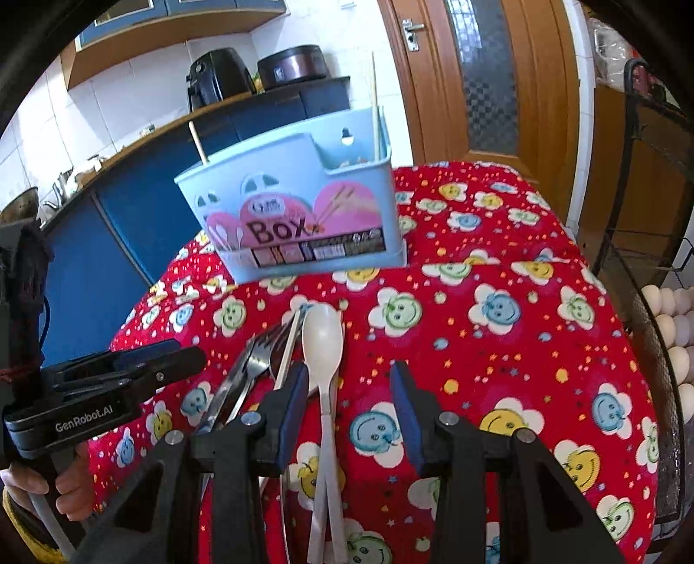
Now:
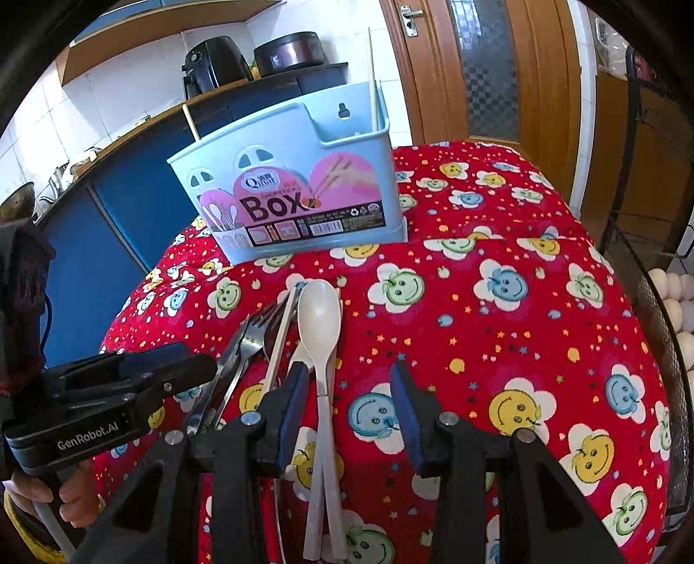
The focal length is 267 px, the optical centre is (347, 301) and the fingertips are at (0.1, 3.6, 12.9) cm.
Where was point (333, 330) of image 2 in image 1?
[336, 351]
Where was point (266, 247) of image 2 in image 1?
[270, 268]
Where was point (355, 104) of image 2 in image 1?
[358, 130]
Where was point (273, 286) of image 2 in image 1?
[278, 307]
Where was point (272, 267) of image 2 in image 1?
[276, 288]
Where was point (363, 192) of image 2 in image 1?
[365, 219]
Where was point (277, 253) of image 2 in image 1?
[281, 274]
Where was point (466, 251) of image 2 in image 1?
[463, 276]
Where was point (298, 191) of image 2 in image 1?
[302, 217]
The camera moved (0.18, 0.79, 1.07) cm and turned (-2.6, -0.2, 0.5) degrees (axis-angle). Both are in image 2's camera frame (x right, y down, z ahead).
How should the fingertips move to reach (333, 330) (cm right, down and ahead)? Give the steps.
Same point in image 1: (336, 351)
Lens distortion: small
With the camera's turn undone = (336, 351) rotated by (2.6, 0.2, -0.5) degrees = (337, 339)
Disparity in y = 339 - 330 = 9 px, too small to triangulate
Depth by eye ≈ 15.9 cm
Right of the camera = (x - centre x) · depth / focal length = (333 - 347) · 15.9 / 267 = -0.8 cm
Down from the camera = (y - centre y) · depth / focal length = (330 - 301) · 15.9 / 267 = 1.7 cm
Offset = (right, down, depth) - fingertips = (-0.8, 1.7, 15.9) - (0.1, 3.6, 12.9) = (-0.9, -1.9, 3.0) cm
Between the fingers? no
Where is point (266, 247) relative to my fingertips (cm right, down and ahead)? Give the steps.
Same point in image 1: (270, 268)
Lens distortion: small
With the camera's turn undone = (270, 268) rotated by (2.6, 0.2, -0.5) degrees = (270, 256)
Disparity in y = 256 - 247 = 9 px, too small to triangulate
Depth by eye ≈ 23.5 cm
Right of the camera ≈ -7.6 cm
Down from the camera ≈ -5.0 cm
Offset = (right, down, depth) - fingertips = (-7.6, -5.0, 23.5) - (0.1, 3.6, 12.9) = (-7.7, -8.6, 10.6) cm
Between the fingers? no
